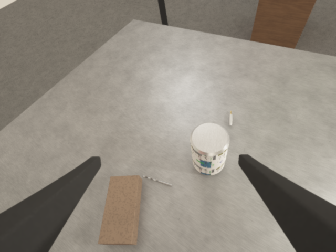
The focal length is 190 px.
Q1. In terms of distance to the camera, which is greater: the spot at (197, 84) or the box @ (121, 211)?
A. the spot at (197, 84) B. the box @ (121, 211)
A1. A

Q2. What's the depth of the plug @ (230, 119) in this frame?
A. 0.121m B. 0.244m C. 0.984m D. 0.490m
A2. D

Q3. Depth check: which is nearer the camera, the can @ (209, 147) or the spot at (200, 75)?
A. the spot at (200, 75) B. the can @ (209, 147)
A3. B

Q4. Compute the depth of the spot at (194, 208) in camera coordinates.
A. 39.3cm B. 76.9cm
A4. A

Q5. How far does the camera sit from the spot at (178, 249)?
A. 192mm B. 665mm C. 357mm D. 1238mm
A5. C

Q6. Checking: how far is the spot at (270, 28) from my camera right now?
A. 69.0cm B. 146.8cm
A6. B

